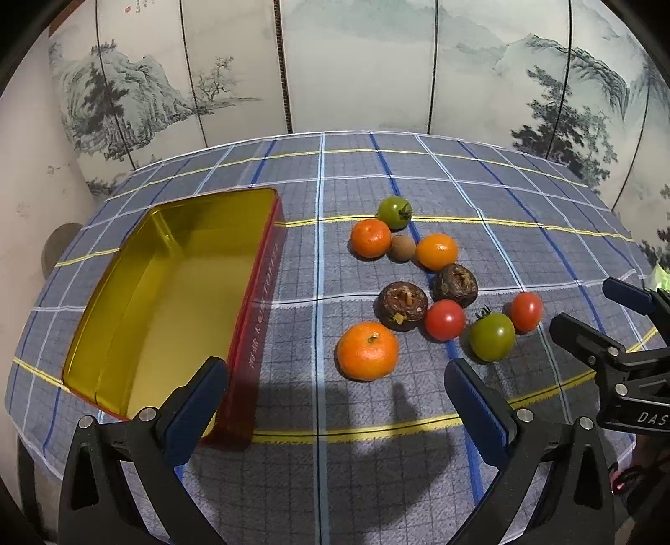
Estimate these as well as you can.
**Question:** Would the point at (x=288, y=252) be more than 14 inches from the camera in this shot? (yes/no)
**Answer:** No.

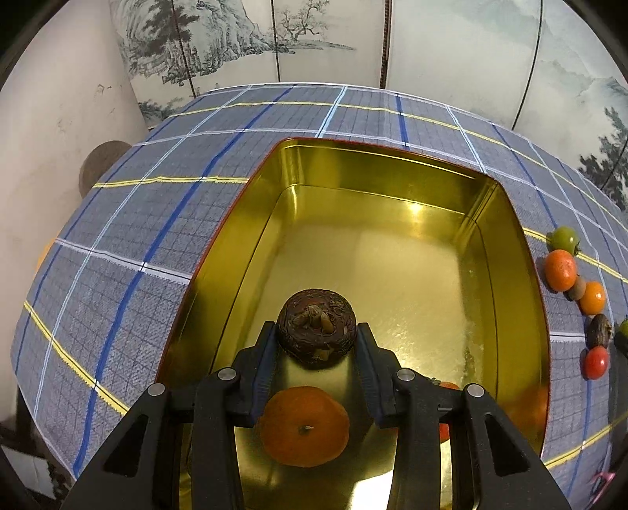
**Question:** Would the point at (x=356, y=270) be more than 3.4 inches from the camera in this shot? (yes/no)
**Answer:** Yes.

